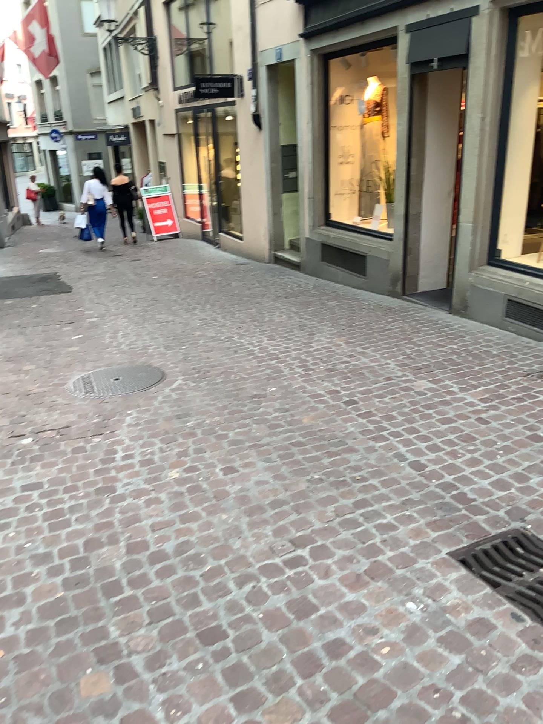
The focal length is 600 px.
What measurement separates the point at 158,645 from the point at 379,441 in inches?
67.1

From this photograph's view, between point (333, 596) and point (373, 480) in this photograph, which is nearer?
point (333, 596)

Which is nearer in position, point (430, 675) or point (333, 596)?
point (430, 675)

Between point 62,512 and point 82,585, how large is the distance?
556mm

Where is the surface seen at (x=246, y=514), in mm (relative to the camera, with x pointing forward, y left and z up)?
(2666, 107, -711)

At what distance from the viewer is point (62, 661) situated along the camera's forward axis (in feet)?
6.32

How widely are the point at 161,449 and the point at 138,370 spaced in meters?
1.44

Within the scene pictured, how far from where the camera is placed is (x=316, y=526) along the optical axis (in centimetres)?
256

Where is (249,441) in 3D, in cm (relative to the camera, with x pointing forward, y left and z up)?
(339, 12, -49)

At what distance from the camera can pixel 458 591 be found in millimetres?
2143

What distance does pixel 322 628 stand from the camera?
6.59ft

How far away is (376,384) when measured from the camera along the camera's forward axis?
4090mm

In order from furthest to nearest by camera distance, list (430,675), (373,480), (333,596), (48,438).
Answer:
1. (48,438)
2. (373,480)
3. (333,596)
4. (430,675)

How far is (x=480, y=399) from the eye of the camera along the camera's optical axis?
3717 millimetres

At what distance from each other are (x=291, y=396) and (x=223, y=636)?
2.14 meters

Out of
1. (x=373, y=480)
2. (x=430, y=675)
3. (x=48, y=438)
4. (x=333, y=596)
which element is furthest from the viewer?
(x=48, y=438)

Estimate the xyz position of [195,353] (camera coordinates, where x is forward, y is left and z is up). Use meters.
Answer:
(4.97, 0.62, 0.00)

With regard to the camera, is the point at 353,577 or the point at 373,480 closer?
the point at 353,577

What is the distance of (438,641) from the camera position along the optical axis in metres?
1.92

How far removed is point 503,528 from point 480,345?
7.88 feet

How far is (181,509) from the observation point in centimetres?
273

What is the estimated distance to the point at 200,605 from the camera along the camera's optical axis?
2.14 m

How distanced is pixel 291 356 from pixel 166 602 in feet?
9.20
